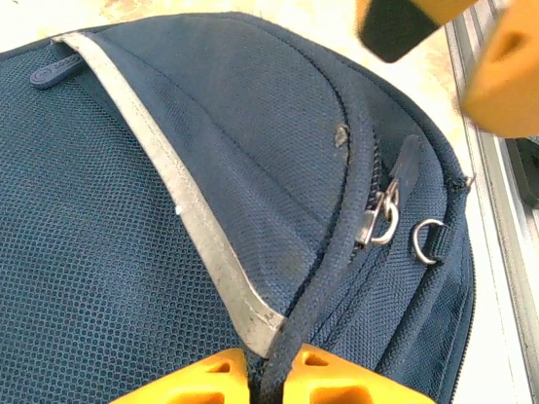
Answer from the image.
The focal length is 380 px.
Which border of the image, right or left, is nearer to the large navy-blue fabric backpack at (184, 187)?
left
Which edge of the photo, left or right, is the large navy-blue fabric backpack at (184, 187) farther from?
right
